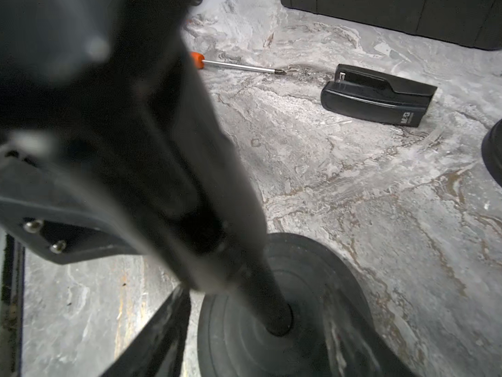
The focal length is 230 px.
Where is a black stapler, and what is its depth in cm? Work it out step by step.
Location: (368, 95)
Edges: (371, 121), (383, 73)
Size in the image = √((383 − 371)² + (121 − 73)²) = 49 px
Physical size ≈ 5.0 cm
Distance = focal length × physical size ÷ size in the image = 230 × 5.0 ÷ 49 = 23.5 cm
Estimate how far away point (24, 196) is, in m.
0.10
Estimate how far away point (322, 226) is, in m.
0.19
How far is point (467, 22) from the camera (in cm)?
28.2
